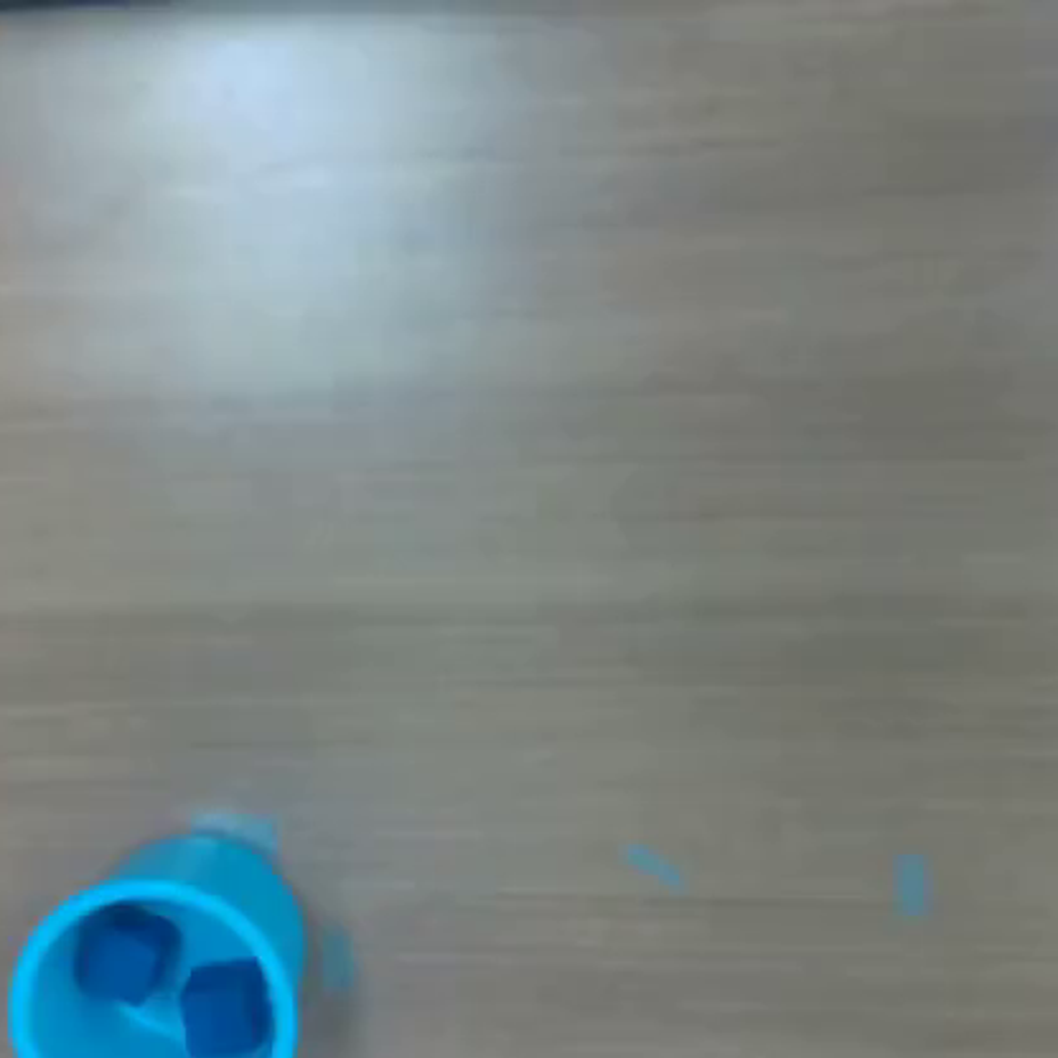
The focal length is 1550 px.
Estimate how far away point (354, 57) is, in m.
0.535
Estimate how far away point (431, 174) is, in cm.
54.0
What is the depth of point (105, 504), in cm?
57.4
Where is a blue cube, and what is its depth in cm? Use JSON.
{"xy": [225, 993], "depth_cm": 57.5}
